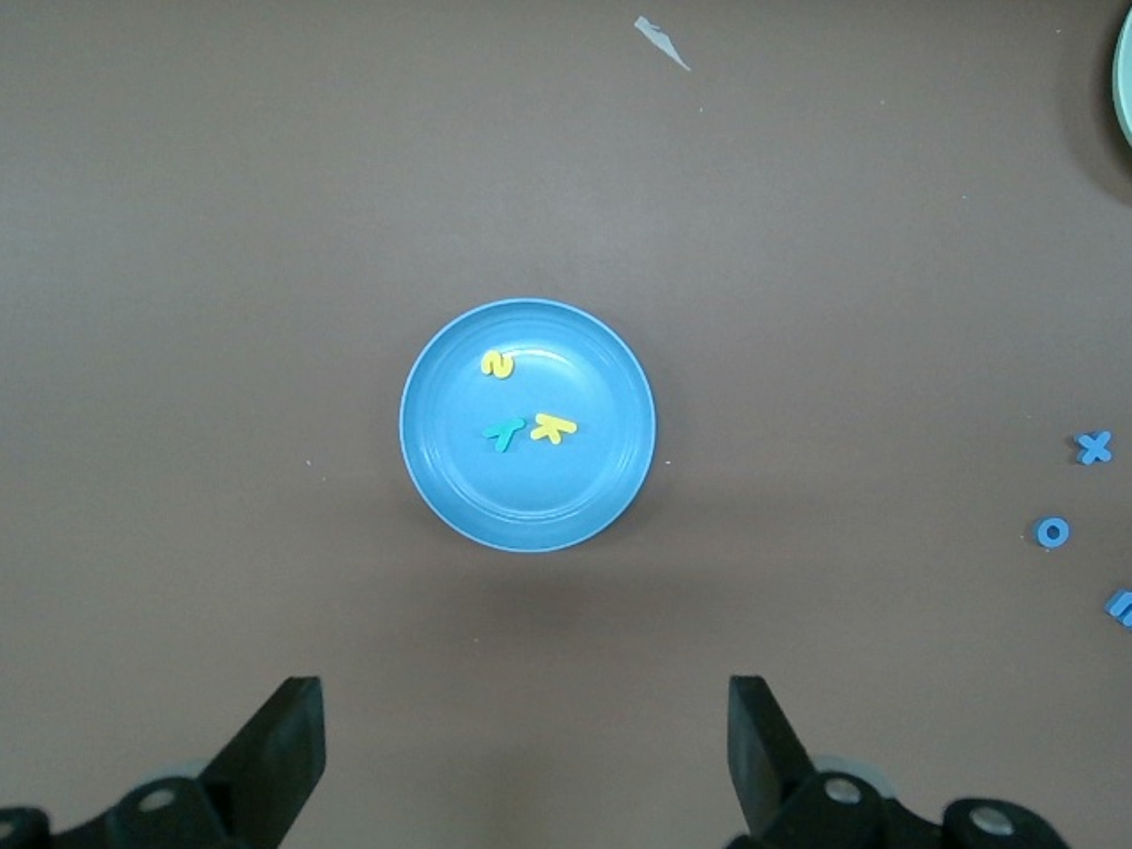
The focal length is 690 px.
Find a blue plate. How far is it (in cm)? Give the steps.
Pixel: (527, 414)
Endpoints: (400, 425), (655, 425)
Apparent span = 655 - 400 = 255 px
Real span ~ 19.7 cm
Depth = focal length * real span / apparent span = 690 * 19.7 / 255 = 53.3 cm
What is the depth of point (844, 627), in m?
0.566
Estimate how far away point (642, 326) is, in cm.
54.1
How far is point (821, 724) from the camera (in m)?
0.576
